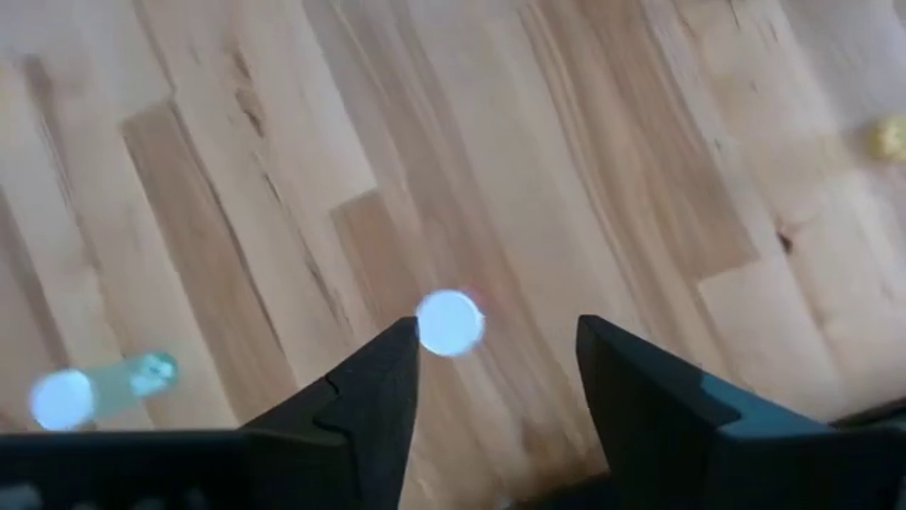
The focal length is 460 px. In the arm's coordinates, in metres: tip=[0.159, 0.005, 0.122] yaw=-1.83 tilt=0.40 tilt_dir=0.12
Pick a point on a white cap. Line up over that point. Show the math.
White cap: pixel (450, 319)
Where the gripper would land: (522, 293)
Error right in the image: about -0.027 m
Error up in the image: about -0.006 m
Image right, in the arm's axes = (cos(yaw), sin(yaw)) = (cos(-1.83), sin(-1.83)) = (-0.256, -0.967)
Image up, in the arm's axes = (-sin(yaw), cos(yaw)) = (0.967, -0.256)
Move = error right * image right + error up * image up = -0.027 * (-0.256, -0.967) + (-0.006) * (0.967, -0.256) = (0.001, 0.028) m
Goal = tip + move = (0.159, 0.005) + (0.001, 0.028) = (0.160, 0.033) m
Distance to move = sqrt(0.001^2 + 0.028^2) = 0.028 m
Already lined up (within 0.02 m)? 0.028 >= 0.02, so no
